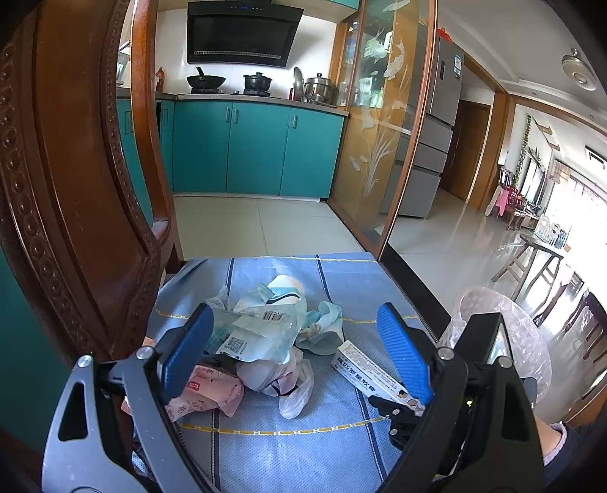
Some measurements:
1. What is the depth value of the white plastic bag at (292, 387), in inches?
Its depth is about 8.1in.
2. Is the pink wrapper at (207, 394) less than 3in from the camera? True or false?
False
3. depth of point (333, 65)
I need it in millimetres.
Roughly 1716mm from the viewpoint.
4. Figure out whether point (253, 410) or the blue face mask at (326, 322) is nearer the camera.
That's point (253, 410).
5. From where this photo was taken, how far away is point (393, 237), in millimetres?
1654mm from the camera.
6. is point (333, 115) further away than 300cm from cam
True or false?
False
